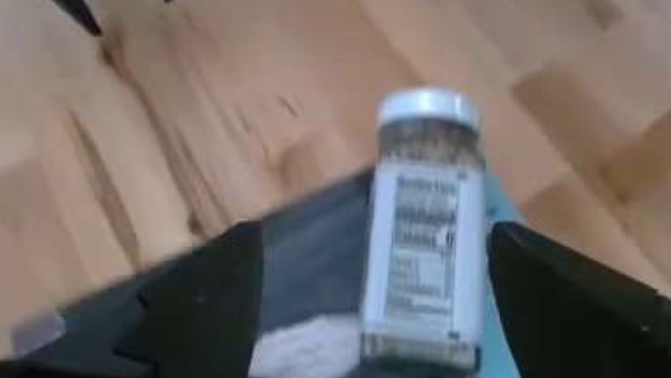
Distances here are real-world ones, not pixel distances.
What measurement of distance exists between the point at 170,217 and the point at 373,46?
135 millimetres

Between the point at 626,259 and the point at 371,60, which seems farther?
the point at 371,60

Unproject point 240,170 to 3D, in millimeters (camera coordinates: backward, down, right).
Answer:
(-266, -9, -45)

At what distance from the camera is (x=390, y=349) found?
0.19 metres

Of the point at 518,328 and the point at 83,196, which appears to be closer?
the point at 518,328

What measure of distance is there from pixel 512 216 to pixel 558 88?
8.0 cm

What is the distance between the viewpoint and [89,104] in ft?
0.91

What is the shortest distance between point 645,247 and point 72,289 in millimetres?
253

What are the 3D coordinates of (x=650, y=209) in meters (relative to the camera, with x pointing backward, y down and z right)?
(-0.267, 0.009, 0.147)

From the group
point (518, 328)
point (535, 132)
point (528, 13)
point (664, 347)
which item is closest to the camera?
point (664, 347)

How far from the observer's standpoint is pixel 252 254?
0.09 m

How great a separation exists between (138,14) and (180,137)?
80 mm

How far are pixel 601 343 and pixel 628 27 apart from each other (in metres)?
0.29

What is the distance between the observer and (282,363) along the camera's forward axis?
0.23 metres

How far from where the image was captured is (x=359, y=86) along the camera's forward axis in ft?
0.94

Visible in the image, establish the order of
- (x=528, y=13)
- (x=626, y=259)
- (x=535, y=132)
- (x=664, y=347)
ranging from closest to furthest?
1. (x=664, y=347)
2. (x=626, y=259)
3. (x=535, y=132)
4. (x=528, y=13)

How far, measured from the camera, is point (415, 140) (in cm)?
22.1

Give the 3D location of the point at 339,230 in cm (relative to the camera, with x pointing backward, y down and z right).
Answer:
(-25.0, 1.8, 0.2)

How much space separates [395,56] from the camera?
294 millimetres

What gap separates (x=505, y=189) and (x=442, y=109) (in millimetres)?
66

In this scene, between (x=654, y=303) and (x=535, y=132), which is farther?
(x=535, y=132)

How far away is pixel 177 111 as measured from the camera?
277 millimetres

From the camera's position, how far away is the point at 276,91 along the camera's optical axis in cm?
28.4
